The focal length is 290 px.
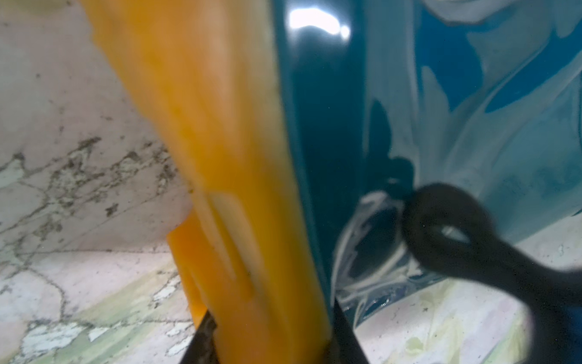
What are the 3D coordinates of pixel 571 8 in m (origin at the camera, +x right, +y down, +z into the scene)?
(0.150, -0.087, 0.156)

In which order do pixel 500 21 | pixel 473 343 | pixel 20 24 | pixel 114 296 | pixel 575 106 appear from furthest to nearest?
pixel 473 343, pixel 575 106, pixel 500 21, pixel 114 296, pixel 20 24

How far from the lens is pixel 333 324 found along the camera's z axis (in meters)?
0.09

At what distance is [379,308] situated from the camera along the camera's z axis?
195 millimetres

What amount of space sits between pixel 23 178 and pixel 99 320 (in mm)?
58

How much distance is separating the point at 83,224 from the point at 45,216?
0.01 metres

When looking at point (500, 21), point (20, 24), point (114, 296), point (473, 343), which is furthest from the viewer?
point (473, 343)

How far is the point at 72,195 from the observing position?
91mm

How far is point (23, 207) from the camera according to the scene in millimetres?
86

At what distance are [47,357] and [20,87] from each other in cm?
9.3

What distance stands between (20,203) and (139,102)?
46mm

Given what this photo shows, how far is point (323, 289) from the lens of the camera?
79mm

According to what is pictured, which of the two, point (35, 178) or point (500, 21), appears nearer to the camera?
point (35, 178)

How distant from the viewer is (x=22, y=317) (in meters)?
0.10

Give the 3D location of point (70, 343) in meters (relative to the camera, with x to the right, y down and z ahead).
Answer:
(-0.083, 0.056, 0.111)

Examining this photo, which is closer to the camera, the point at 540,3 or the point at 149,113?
the point at 149,113

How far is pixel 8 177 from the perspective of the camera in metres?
0.08

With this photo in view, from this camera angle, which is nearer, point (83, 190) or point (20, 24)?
point (20, 24)

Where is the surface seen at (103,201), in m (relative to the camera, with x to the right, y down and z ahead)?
(-0.064, 0.006, 0.096)

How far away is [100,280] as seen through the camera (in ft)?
0.35

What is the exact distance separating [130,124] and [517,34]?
0.18 meters

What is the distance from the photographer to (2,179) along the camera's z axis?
0.08 m

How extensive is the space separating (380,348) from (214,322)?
0.551 ft
